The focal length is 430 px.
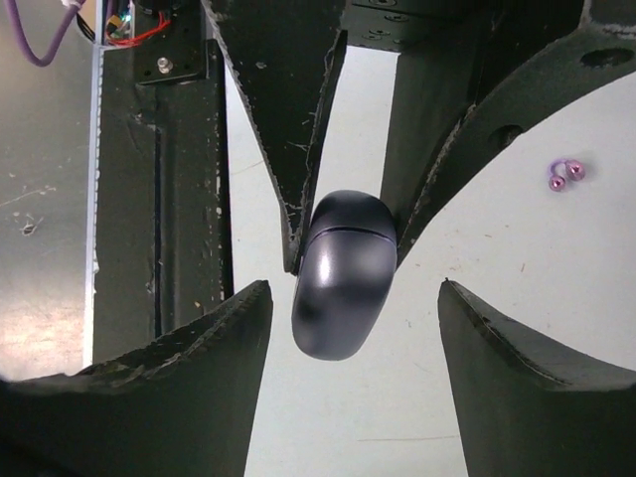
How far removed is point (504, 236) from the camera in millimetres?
339

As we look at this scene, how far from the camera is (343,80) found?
395 mm

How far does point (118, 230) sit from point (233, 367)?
0.343 m

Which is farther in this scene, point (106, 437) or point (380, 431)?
point (380, 431)

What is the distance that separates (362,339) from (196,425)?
6.8 centimetres

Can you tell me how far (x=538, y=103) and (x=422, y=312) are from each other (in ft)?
0.903

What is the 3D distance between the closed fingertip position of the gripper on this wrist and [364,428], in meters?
0.229

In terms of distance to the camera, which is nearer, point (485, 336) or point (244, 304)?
point (485, 336)

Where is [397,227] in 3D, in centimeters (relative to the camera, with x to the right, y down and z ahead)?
(2.6, -0.4, 13.7)

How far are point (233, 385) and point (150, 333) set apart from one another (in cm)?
30.6

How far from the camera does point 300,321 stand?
5.27 inches

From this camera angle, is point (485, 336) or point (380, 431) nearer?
point (485, 336)

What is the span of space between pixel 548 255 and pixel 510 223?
0.130 ft

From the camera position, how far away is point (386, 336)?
1.128ft

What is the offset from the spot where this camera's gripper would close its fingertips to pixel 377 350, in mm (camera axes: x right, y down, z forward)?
(35, 73, 194)

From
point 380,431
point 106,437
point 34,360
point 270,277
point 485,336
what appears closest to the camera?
point 106,437

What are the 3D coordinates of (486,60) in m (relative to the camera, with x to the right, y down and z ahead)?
(0.034, -0.036, 0.083)

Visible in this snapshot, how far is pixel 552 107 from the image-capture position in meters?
0.084

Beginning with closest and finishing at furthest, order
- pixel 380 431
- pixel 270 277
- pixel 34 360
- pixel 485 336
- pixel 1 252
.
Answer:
pixel 485 336 → pixel 380 431 → pixel 270 277 → pixel 34 360 → pixel 1 252

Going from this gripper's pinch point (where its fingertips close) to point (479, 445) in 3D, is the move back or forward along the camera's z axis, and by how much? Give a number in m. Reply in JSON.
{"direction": "back", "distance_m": 0.053}

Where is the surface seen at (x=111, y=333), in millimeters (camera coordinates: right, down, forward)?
(-178, 83, 386)

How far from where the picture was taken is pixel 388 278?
125 mm

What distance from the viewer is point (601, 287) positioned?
0.316 metres

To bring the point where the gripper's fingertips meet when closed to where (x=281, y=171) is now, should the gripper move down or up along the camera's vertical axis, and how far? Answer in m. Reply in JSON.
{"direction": "up", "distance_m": 0.035}

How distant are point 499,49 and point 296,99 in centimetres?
4.0

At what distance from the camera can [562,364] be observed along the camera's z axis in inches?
2.88

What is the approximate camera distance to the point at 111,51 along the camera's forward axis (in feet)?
1.464
